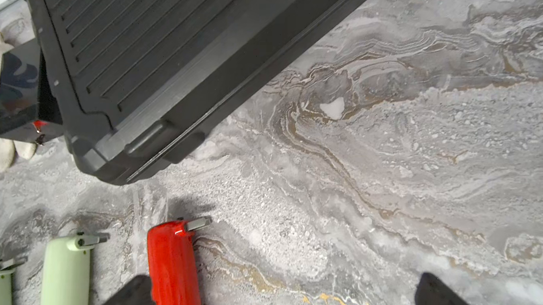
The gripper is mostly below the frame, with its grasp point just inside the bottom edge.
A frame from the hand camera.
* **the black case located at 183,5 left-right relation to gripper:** left
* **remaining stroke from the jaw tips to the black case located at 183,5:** 16.9 centimeters
